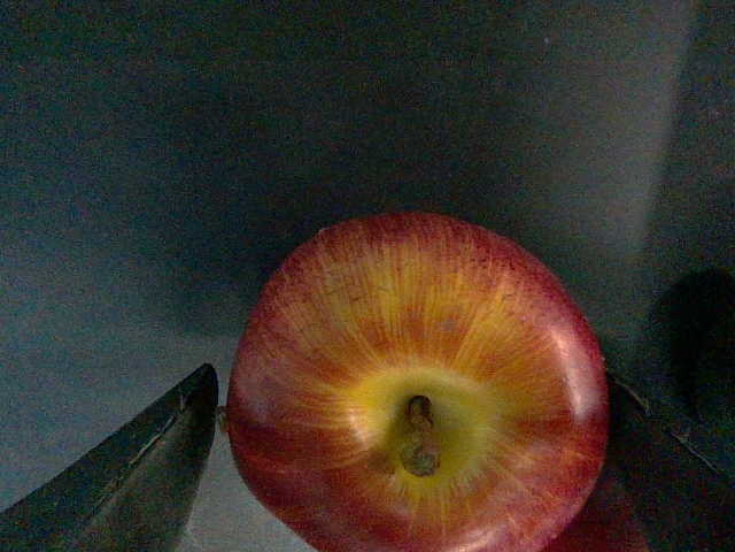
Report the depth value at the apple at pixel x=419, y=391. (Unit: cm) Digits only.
8.1
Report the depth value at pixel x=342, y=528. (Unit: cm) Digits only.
7.9
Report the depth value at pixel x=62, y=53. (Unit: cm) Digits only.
12.3
